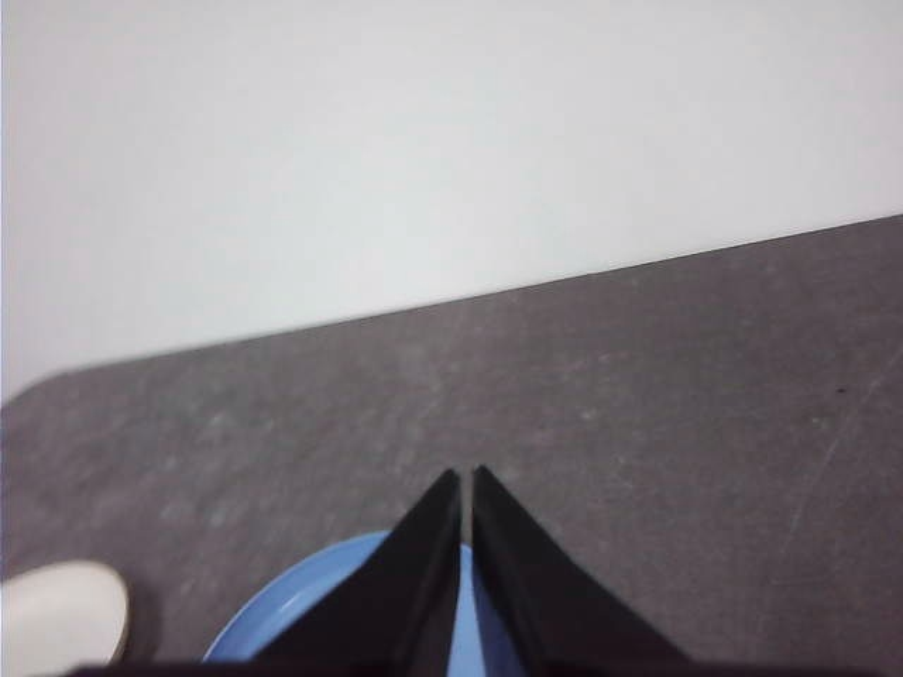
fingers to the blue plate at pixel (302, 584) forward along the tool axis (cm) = 24
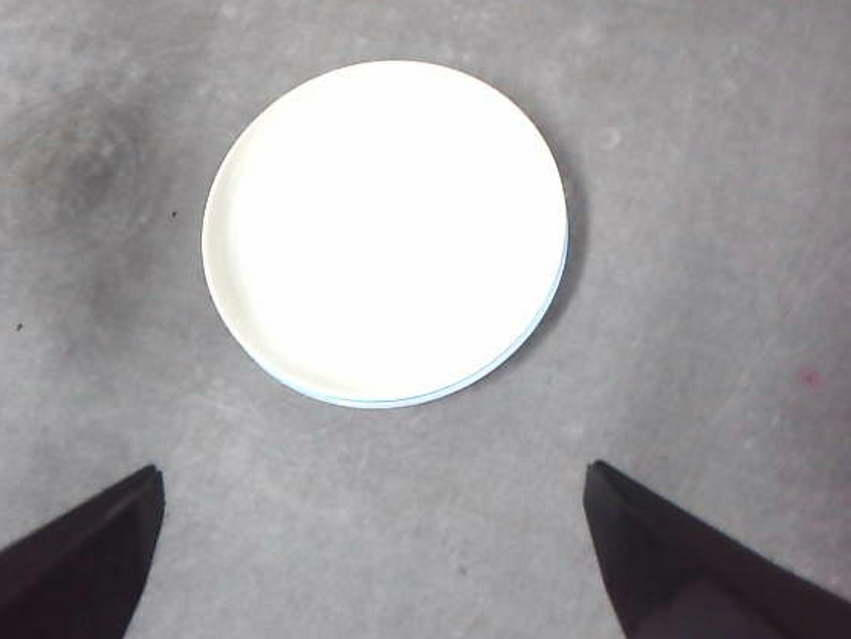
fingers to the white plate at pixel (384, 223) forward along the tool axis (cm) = 30
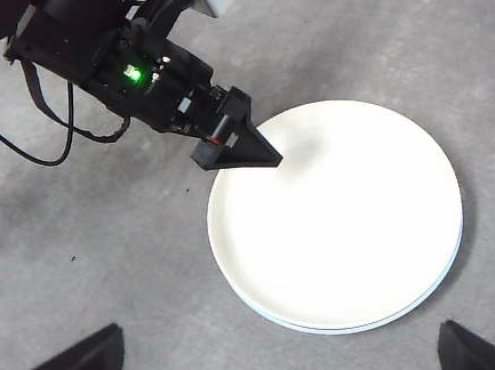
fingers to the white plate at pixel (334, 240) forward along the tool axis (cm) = 29
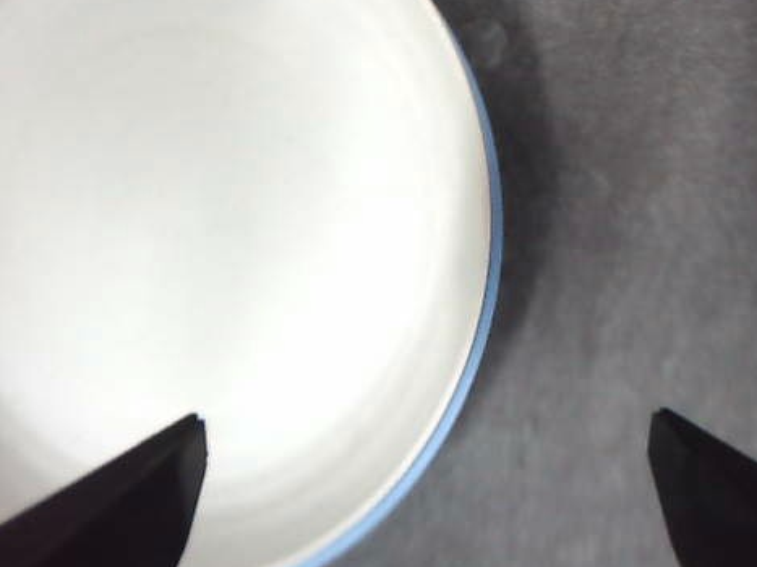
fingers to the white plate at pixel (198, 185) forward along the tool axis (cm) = 12
